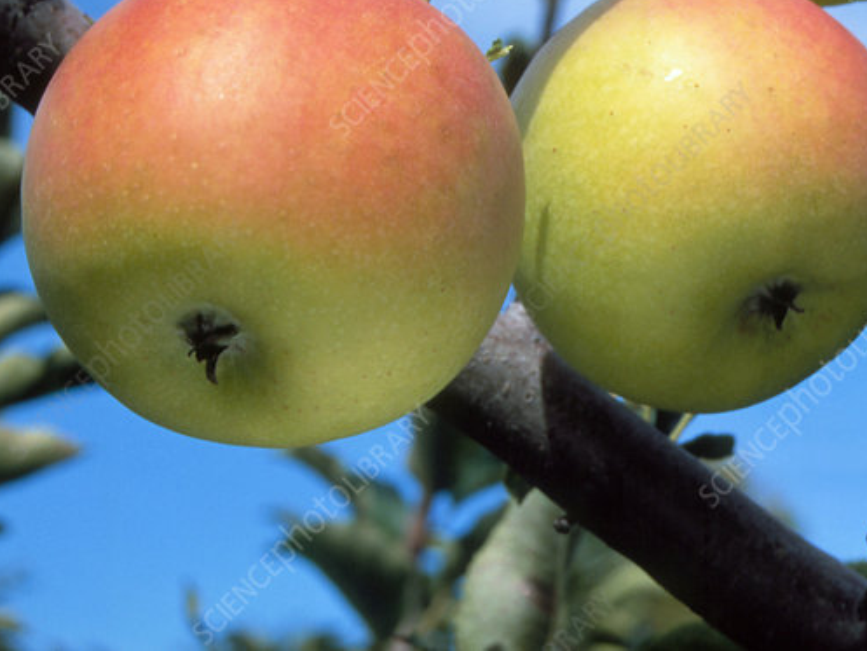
- Tell me the distance from the camera to the red and yellow apple at (274, 199).
- roughly 27.6 centimetres
- Checking: how far is the spot at (702, 98) from my camera right now?
- roughly 31.2 centimetres
- Compute the depth of the spot at (416, 320) in camera coordinates.
- roughly 28.7 centimetres
